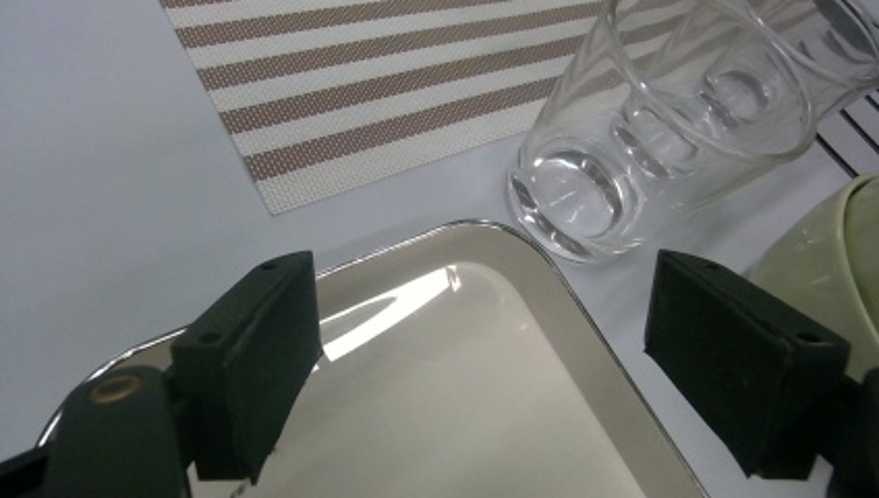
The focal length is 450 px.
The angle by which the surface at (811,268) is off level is 73°.
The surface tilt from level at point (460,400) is 1°.
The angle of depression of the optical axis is 59°.
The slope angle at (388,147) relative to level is 0°.
